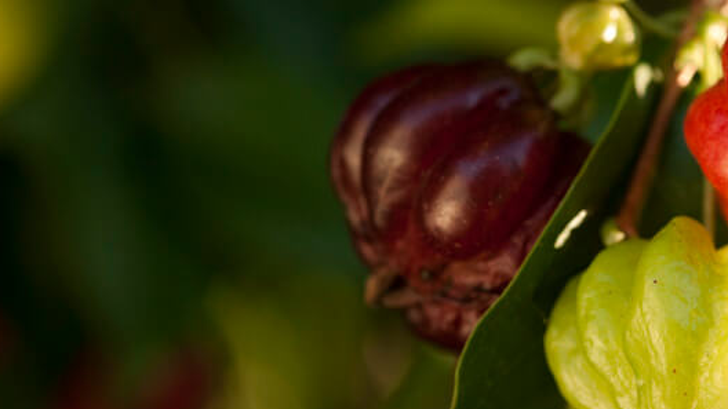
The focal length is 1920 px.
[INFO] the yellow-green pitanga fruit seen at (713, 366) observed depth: 14 cm.
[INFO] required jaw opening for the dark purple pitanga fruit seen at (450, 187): 2 cm.
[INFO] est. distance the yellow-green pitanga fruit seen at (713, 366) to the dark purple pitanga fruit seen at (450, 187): 3 cm.
